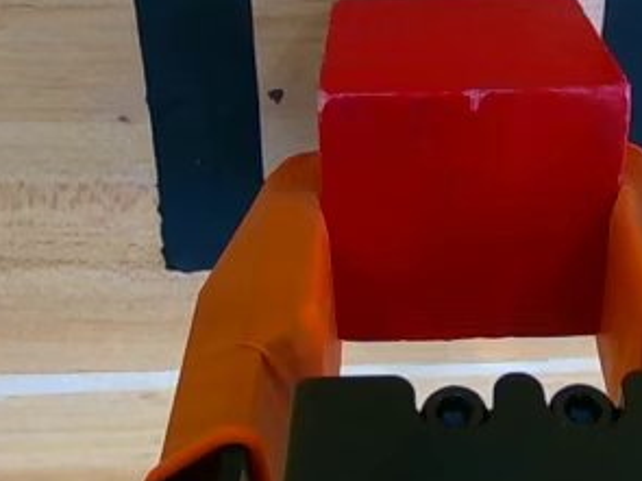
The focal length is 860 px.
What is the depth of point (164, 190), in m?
0.16
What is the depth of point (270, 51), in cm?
15.2
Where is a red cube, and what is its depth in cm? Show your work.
Position in the image: (468, 109)
Endpoints: (323, 166), (621, 166)
Span in the image = 621 - 323 = 298 px
Physical span ≈ 3.9 cm
Distance = focal length · physical span / span in the image = 860 · 3.9 / 298 = 11.3 cm
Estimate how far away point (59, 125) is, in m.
0.16
